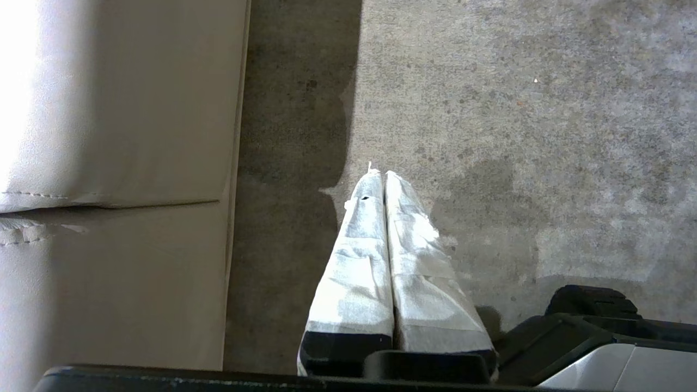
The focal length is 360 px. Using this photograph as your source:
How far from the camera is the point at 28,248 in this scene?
0.164 metres

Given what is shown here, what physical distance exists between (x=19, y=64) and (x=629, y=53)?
2.365 feet

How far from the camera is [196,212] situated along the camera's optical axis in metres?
0.330

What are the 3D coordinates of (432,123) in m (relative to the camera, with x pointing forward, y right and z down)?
(0.561, 0.135, -0.124)

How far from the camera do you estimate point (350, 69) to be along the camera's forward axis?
562mm

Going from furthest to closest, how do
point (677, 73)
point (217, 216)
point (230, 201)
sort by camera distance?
point (677, 73), point (230, 201), point (217, 216)

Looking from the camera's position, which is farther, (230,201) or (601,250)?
(601,250)

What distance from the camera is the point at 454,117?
55.9 cm

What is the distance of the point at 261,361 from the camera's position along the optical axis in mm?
576

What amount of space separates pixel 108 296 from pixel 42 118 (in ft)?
0.346

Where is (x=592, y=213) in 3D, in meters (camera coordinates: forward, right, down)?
(0.555, 0.387, 0.017)

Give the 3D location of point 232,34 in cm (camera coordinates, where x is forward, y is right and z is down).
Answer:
(34.3, -11.2, -16.3)

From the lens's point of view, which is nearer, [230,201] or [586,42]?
[230,201]

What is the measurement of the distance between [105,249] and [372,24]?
1.650ft

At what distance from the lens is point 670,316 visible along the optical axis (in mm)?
557

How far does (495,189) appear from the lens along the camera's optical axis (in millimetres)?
560

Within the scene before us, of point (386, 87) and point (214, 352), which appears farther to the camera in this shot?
point (386, 87)

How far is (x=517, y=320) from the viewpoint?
0.564 metres

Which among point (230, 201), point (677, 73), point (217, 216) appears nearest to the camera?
point (217, 216)

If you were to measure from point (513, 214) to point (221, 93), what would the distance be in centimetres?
46.0

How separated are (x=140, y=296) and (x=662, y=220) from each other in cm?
70.9

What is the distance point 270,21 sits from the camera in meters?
0.563

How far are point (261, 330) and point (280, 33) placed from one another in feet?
1.574
